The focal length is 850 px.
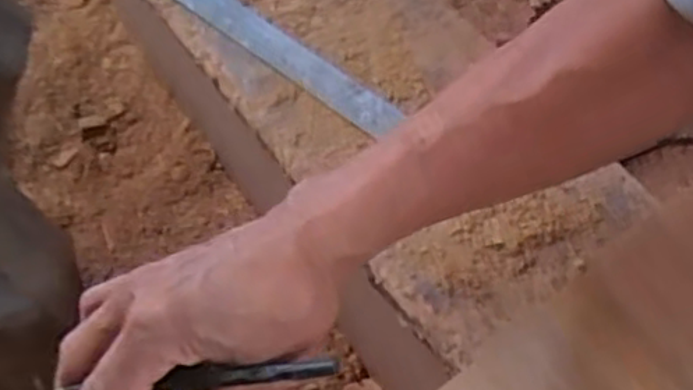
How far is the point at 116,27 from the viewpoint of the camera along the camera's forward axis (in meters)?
1.34

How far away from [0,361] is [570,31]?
81.2 cm

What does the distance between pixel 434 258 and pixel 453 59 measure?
0.17 meters

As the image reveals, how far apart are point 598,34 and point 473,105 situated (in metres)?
0.07

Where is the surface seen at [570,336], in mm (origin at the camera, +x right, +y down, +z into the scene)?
(122, 77, 453)

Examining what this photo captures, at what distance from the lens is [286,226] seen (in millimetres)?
407

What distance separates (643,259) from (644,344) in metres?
0.05

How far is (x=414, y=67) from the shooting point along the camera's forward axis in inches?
24.16

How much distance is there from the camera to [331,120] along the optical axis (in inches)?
23.35

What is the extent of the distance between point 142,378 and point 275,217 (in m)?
0.10

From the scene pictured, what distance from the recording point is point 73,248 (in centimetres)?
114.1

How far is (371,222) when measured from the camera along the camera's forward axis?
0.40m

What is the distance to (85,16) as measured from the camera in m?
1.38

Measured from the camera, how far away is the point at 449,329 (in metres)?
0.51

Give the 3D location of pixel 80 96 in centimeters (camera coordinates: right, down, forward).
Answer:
(-39.2, -14.5, 129.4)

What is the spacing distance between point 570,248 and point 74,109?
945 mm

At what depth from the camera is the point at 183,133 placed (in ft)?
3.95

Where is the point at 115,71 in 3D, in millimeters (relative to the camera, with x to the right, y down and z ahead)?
(-347, -186, 1319)
